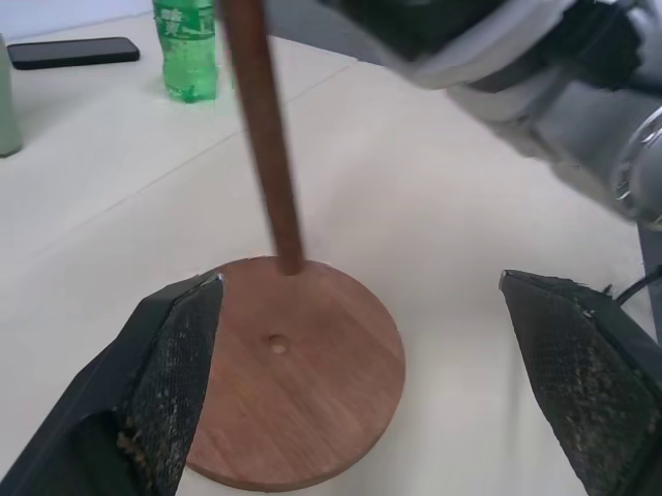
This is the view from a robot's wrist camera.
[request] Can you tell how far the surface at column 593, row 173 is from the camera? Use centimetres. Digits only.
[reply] 16.7
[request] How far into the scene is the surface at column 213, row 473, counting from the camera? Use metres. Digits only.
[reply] 0.172
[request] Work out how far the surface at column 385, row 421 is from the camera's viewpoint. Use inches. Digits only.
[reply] 7.7
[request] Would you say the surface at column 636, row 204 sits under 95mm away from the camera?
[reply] No
